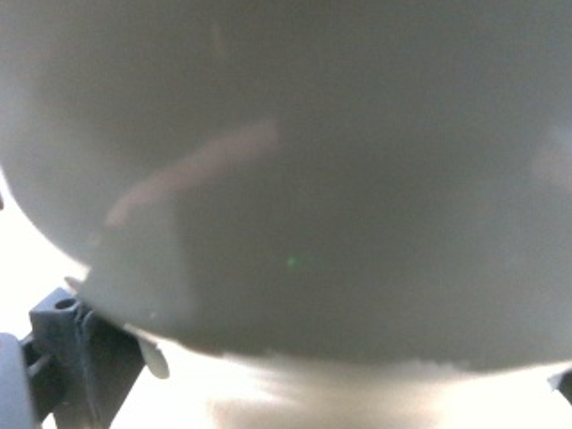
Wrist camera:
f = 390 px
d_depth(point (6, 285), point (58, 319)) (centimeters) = 20
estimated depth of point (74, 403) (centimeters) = 8
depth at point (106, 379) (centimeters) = 9
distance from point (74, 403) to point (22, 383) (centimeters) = 2
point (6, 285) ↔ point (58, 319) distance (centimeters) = 26
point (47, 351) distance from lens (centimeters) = 8
